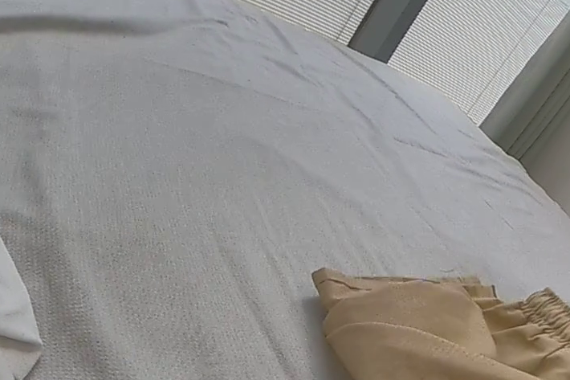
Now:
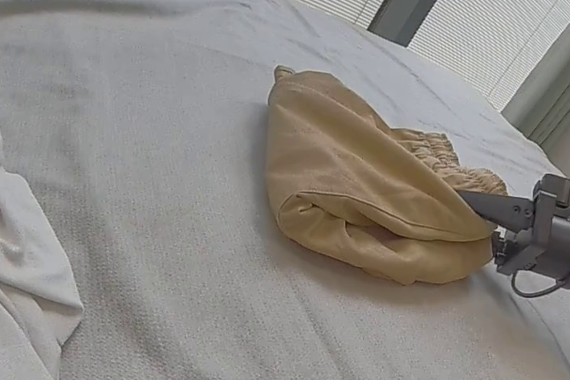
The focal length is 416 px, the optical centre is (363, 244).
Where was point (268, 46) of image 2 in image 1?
[243, 66]
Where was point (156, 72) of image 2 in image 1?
[126, 94]
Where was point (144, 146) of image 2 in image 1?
[109, 172]
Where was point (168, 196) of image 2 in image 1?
[131, 225]
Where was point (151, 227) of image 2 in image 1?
[113, 258]
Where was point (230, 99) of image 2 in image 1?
[200, 121]
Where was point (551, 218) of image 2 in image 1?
moved
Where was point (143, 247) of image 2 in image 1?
[104, 278]
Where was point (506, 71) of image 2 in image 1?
[487, 85]
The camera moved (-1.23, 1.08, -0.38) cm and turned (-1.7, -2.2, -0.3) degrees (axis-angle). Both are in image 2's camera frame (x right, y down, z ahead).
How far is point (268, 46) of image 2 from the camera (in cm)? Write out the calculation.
Same point in image 1: (243, 66)
Lens distortion: too large to triangulate
Depth ≈ 57.4 cm
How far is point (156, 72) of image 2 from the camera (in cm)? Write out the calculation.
Same point in image 1: (126, 94)
Lens distortion: too large to triangulate
Depth ≈ 35.8 cm
